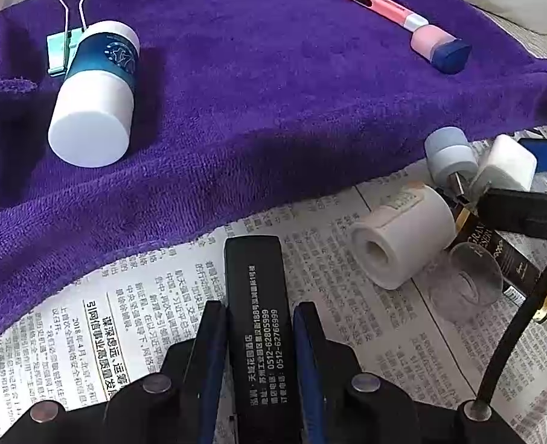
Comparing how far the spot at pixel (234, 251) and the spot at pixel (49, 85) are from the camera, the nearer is the spot at pixel (234, 251).
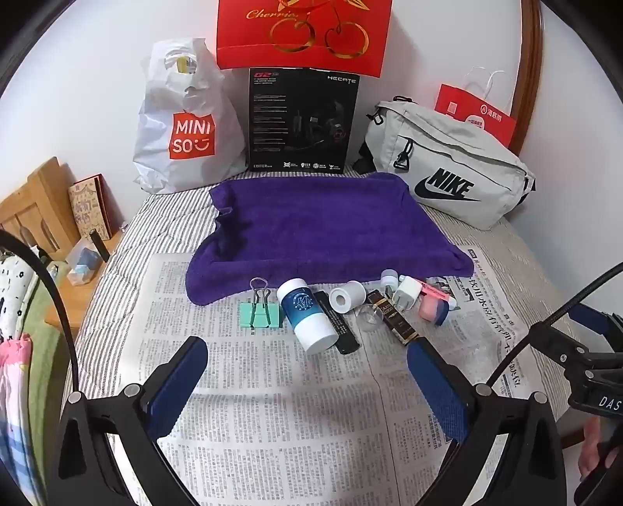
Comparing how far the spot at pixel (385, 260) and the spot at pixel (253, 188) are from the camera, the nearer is the spot at pixel (385, 260).
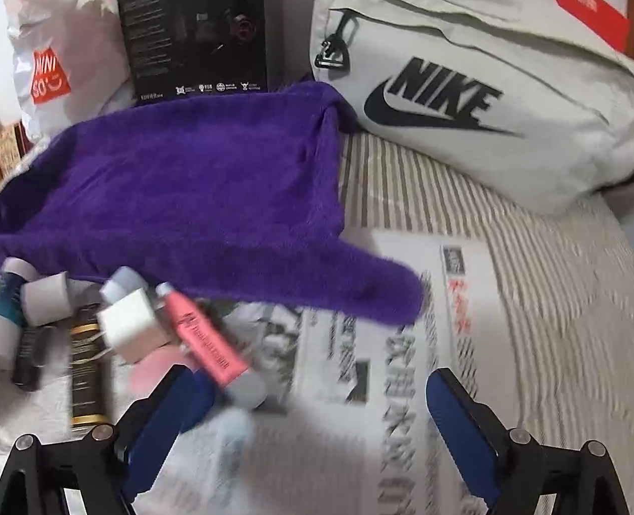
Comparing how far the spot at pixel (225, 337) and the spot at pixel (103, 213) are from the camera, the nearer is the spot at pixel (225, 337).
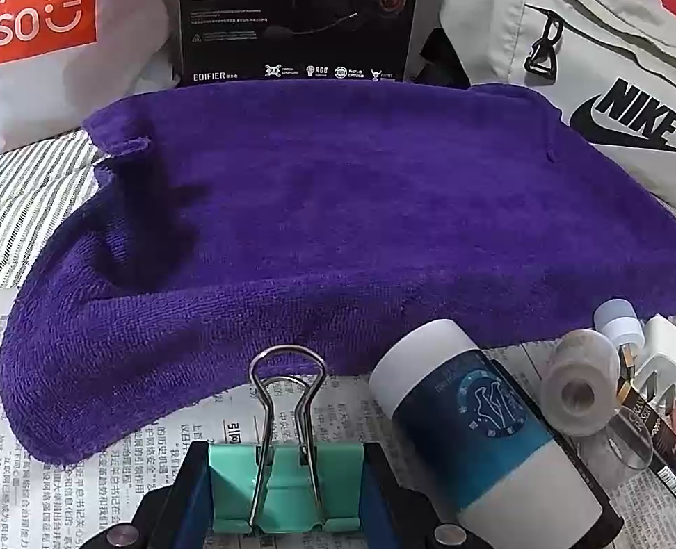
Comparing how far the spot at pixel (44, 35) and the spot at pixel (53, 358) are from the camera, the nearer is the spot at pixel (53, 358).
